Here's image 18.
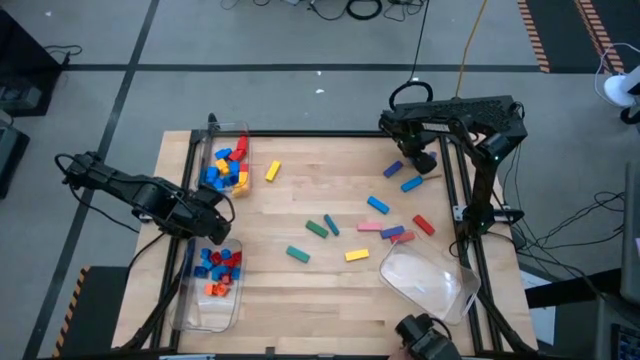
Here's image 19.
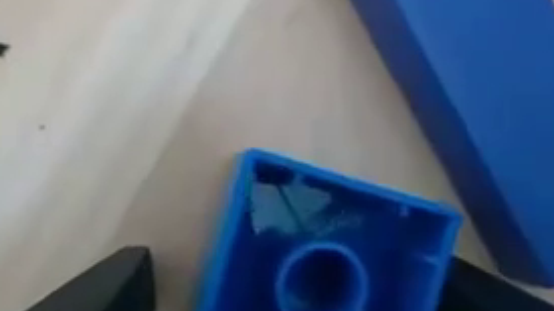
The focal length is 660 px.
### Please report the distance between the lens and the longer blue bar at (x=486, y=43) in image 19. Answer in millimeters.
103 millimetres.

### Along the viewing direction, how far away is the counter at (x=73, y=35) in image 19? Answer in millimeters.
102 millimetres.

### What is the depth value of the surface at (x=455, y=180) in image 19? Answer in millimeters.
111 millimetres.

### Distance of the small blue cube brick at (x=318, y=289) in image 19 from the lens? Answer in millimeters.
94 millimetres.

